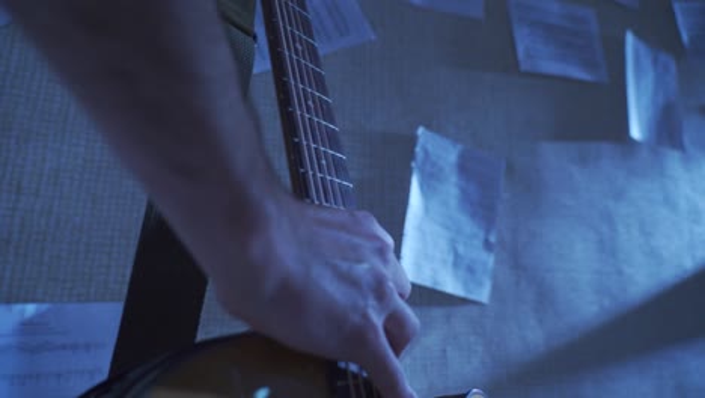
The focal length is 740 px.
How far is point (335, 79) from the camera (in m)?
0.932
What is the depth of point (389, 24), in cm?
99.8
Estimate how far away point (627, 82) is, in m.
1.148
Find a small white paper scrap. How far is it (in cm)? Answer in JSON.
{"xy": [452, 217], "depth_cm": 94.9}
